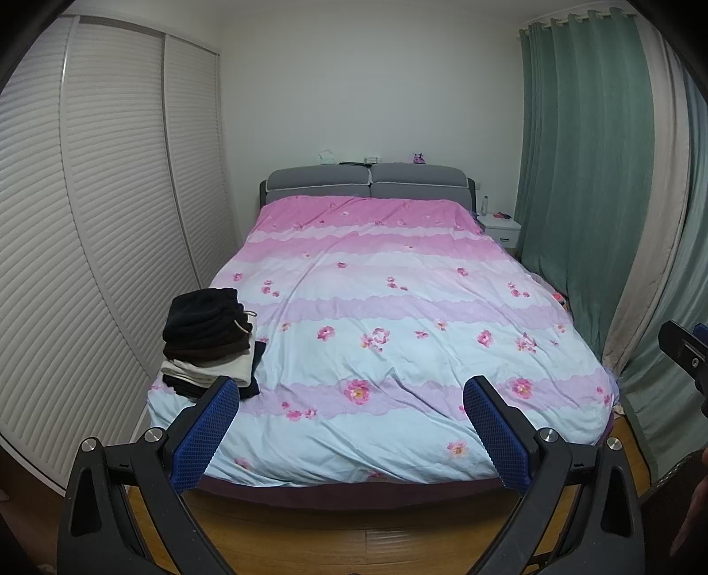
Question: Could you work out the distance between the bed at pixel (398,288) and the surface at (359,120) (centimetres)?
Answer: 184 cm.

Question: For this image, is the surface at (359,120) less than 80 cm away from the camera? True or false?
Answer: False.

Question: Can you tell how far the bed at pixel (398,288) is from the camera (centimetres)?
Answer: 114 cm.

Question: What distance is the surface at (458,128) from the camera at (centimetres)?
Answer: 204 cm.

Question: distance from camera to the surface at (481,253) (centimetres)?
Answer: 139 cm.

